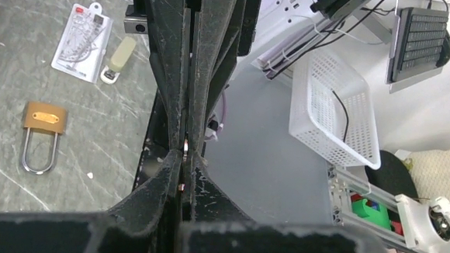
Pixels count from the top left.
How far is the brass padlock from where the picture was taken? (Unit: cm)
About 52.1 cm
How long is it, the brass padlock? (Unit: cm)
About 11.0 cm
